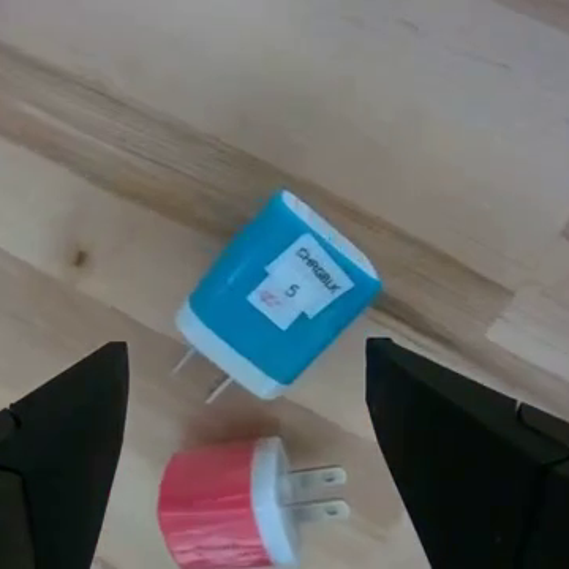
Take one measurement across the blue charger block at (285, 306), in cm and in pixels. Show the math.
Physical span ≈ 3.3 cm
Edge pixels: (225, 249), (327, 347)
Span in pixels = √((327 - 225)² + (347 - 249)²) = 141 px
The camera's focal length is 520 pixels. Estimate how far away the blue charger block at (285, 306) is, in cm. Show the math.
Distance from the camera = focal length · physical span / span in pixels = 520 · 3.3 / 141 = 12.2 cm
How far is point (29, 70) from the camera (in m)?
0.14
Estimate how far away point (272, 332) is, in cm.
11.9
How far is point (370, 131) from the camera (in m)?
0.13
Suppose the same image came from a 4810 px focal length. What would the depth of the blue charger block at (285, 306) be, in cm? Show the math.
Distance from the camera = focal length · physical span / span in pixels = 4810 · 3.3 / 141 = 112.6 cm
